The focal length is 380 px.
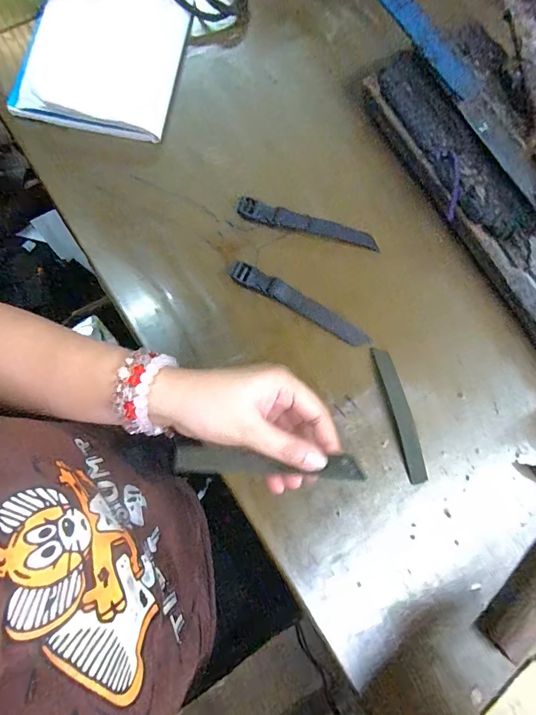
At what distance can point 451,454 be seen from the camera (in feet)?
1.174

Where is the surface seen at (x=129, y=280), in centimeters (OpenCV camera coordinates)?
(-14.0, -7.8, 38.2)

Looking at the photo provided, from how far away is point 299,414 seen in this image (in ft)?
0.853

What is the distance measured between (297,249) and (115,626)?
1.091ft

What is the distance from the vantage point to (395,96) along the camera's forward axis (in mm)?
387

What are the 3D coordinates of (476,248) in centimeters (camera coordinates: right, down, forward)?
(20.9, -10.9, 37.7)

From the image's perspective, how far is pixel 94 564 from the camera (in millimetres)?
218

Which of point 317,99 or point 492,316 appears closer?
point 492,316

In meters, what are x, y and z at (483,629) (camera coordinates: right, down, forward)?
(0.186, 0.235, 0.326)

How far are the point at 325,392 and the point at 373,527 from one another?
128 mm

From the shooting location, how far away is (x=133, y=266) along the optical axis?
38.3 centimetres

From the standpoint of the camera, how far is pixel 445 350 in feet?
1.243

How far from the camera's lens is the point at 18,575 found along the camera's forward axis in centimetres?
18.4

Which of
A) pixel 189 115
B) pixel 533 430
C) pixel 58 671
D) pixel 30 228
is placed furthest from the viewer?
pixel 30 228

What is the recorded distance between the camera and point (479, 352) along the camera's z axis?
1.233 feet

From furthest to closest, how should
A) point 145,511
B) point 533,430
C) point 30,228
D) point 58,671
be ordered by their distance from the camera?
1. point 30,228
2. point 533,430
3. point 145,511
4. point 58,671

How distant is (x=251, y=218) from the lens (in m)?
0.387

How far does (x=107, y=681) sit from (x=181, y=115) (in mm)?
471

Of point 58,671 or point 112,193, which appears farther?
point 112,193

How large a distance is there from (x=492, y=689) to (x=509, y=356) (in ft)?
0.952

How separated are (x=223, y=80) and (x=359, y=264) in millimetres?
260

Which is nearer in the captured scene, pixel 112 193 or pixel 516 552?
pixel 516 552

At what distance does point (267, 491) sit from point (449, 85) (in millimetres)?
433
